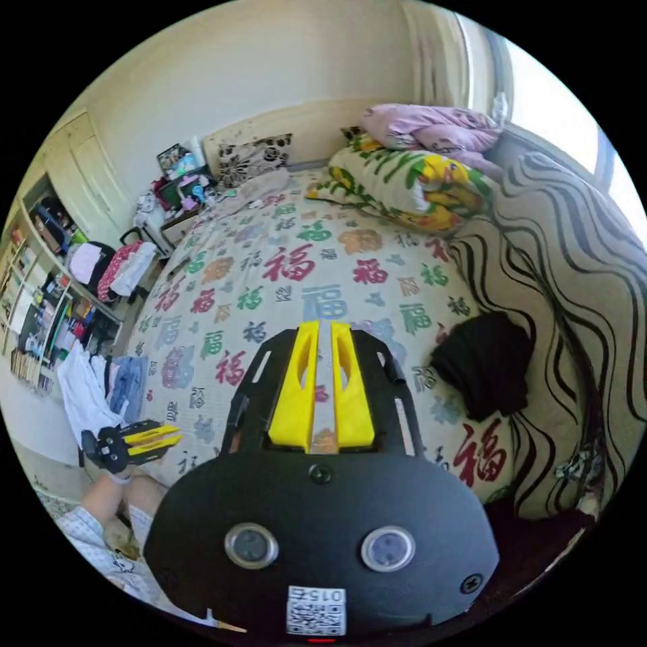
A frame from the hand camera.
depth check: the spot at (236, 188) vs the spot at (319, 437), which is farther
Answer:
The spot at (236, 188).
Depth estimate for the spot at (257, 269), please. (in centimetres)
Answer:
88.4cm.
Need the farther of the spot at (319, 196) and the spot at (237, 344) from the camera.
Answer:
The spot at (319, 196).
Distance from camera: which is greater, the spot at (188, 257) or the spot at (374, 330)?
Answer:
The spot at (188, 257).
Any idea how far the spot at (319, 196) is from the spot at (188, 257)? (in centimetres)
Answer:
105.9cm.
